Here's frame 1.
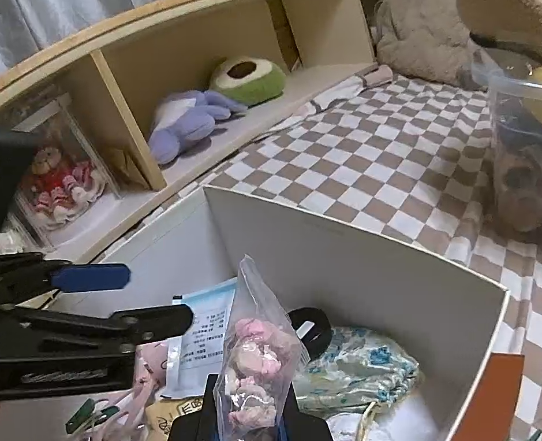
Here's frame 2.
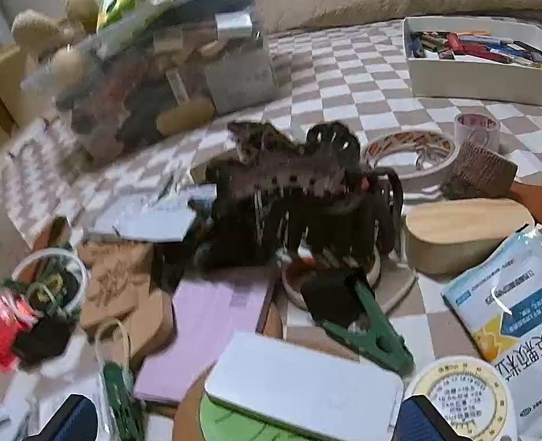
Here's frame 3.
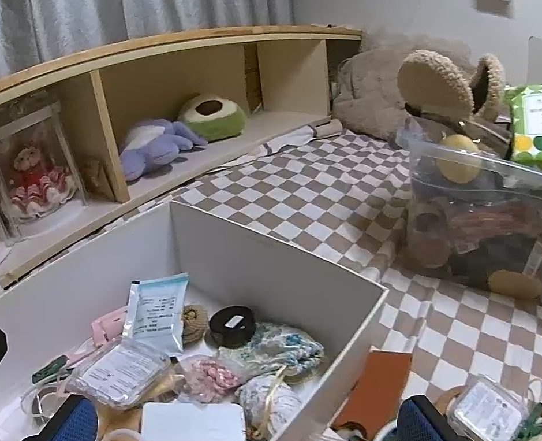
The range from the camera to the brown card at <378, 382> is 29.7 cm.
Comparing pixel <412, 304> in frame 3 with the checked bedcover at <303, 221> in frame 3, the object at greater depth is the checked bedcover at <303, 221> in frame 3.
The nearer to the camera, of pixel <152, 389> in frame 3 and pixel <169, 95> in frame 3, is pixel <152, 389> in frame 3.
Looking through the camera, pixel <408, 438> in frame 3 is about 8.9 cm away.
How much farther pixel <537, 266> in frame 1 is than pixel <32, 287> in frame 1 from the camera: 13.7 cm.
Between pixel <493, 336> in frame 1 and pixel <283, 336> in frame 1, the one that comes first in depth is pixel <283, 336> in frame 1.
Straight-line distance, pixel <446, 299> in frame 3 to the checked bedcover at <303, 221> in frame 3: 26.0 cm.
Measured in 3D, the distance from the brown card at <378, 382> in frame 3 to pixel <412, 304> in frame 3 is 15.5 cm.
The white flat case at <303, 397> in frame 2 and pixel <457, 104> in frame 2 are 37.9 cm apart.
